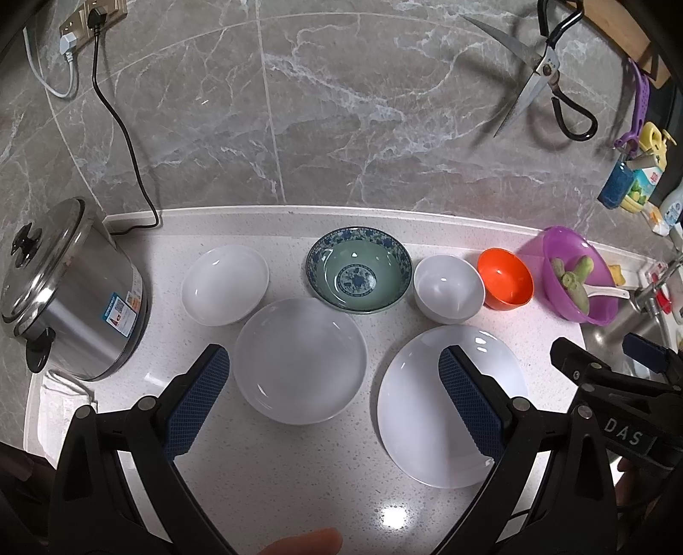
Compared with the orange bowl at [506, 278], is the medium white plate at [301, 359] further right or left in the photo? Left.
Quick one: in the image, is the orange bowl at [506, 278] down or up from the large white plate at [444, 410]? Up.
Horizontal direction for moving the blue-patterned green bowl at [359, 269] to the orange bowl at [506, 278]? (left/right) Right.
Which horizontal direction in the frame leads the small white plate at [224, 284] to the white bowl at [448, 288]? Right.
Direction in the image for moving the large white plate at [444, 410] to the blue-patterned green bowl at [359, 269]? Answer up or down. Up.
Going by the picture alone, is the white bowl at [448, 288] up or down from the large white plate at [444, 410]? One word. Up.
When the large white plate at [444, 410] is moved to the medium white plate at [301, 359], does it go right or left in the photo? Left.
Within the camera frame, is the blue-patterned green bowl at [359, 269] situated up or down from the medium white plate at [301, 359]? Up.
